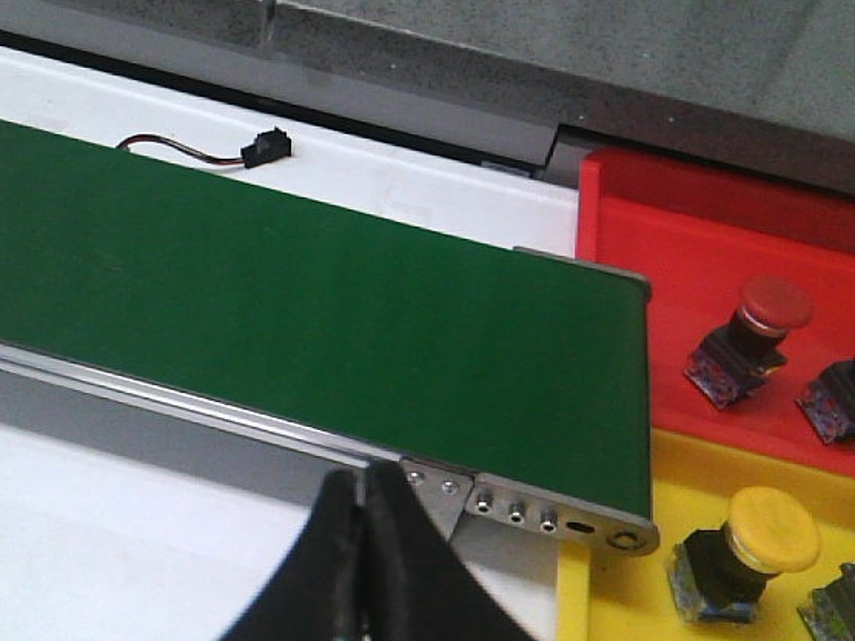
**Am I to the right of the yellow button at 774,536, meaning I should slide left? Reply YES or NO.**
NO

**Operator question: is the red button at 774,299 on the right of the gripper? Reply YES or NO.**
YES

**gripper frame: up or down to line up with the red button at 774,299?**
down

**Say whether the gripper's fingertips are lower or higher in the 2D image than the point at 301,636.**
higher

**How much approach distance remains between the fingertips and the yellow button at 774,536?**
168 millimeters

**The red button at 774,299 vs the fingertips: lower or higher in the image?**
higher

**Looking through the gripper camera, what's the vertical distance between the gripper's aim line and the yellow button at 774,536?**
down 124 millimeters

